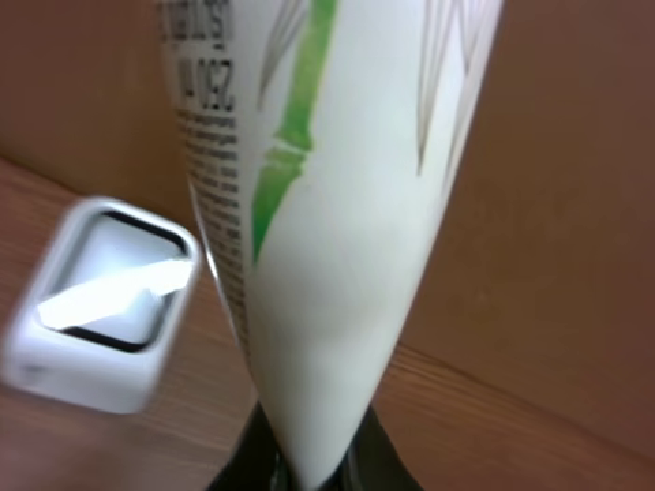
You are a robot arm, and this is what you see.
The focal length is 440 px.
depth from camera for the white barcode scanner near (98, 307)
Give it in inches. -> About 11.7 inches from the camera.
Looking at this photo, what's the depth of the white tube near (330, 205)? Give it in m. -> Maybe 0.058 meters.
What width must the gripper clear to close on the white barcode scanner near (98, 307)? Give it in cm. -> Maybe 9.8 centimeters.
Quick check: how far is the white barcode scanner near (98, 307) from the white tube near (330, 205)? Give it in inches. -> I get 11.2 inches.
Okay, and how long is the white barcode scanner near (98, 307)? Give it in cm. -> 14.6 centimeters.
